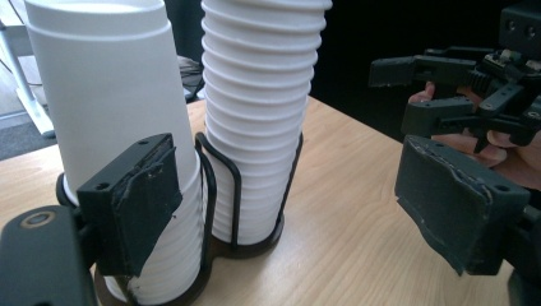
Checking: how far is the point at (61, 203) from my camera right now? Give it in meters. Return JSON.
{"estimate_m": 0.170}

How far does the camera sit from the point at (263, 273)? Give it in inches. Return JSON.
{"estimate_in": 11.4}

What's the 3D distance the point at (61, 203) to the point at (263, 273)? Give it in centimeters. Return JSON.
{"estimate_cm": 19.5}

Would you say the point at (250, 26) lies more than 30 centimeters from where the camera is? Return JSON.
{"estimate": false}

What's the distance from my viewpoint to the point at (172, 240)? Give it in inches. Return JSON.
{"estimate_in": 7.8}

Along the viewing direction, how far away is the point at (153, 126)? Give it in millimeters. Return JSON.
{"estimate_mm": 151}

